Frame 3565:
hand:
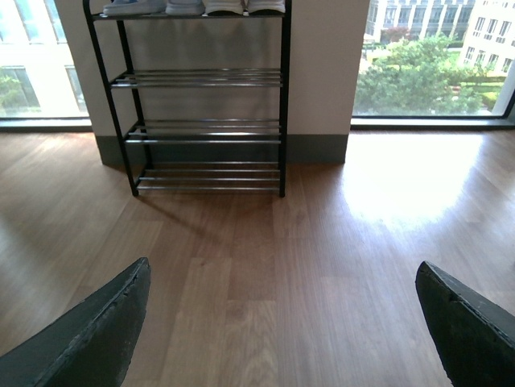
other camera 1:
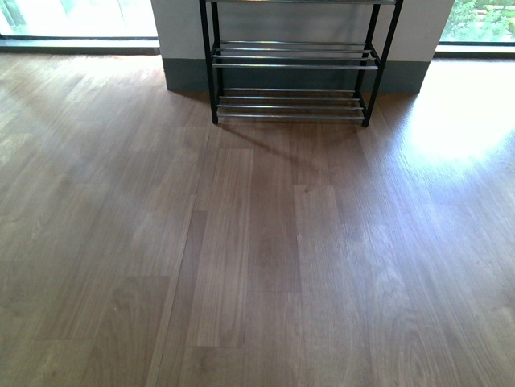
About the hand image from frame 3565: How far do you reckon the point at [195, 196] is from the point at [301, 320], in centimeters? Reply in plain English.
From the point at [195, 196] to the point at [301, 320] it is 55.3 centimeters.
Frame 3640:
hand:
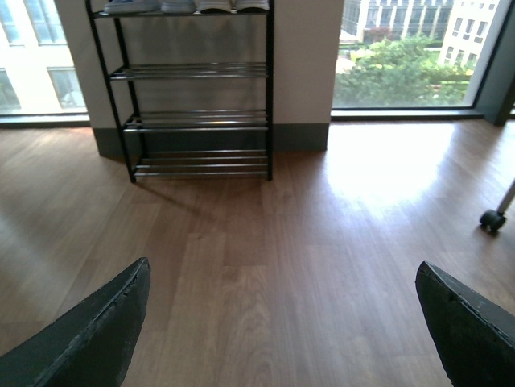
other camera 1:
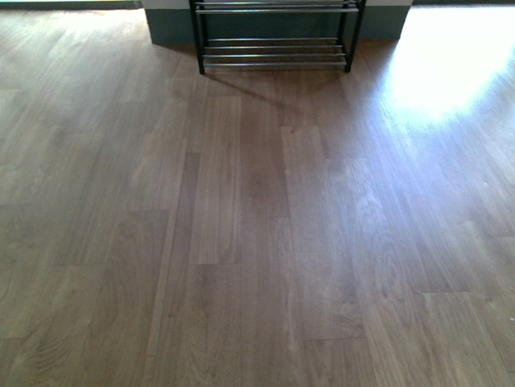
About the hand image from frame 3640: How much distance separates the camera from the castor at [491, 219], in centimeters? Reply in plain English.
The castor at [491, 219] lies at roughly 92.0 centimeters from the camera.
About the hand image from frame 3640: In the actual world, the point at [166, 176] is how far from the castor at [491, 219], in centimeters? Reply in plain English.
The point at [166, 176] and the castor at [491, 219] are 104.8 centimeters apart.
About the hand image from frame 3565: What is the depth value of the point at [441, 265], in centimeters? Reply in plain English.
The point at [441, 265] has a depth from the camera of 79.1 centimeters.
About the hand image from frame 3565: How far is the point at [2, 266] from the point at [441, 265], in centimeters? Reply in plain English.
The point at [2, 266] and the point at [441, 265] are 110.4 centimeters apart.
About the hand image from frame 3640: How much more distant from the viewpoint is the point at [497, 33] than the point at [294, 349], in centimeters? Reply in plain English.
The difference in camera distance, the point at [497, 33] minus the point at [294, 349], is 80.4 centimeters.
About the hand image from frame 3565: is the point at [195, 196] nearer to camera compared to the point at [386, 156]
yes
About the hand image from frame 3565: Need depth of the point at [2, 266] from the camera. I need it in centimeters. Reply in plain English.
The range from the camera to the point at [2, 266] is 80.4 centimeters.
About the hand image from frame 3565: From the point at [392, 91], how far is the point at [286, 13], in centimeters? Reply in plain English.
The distance separating the point at [392, 91] and the point at [286, 13] is roughly 83.9 centimeters.
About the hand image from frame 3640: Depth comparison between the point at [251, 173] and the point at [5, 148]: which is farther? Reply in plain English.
Measured from the camera, the farther of the point at [251, 173] and the point at [5, 148] is the point at [5, 148].
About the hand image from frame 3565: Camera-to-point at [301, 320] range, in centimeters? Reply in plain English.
The depth of the point at [301, 320] is 67.5 centimeters.
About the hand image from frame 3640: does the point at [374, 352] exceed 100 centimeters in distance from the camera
no
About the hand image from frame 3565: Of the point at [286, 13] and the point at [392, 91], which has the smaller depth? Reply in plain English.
Looking at the point at [286, 13] and the point at [392, 91], the camera sits closer to the point at [286, 13].
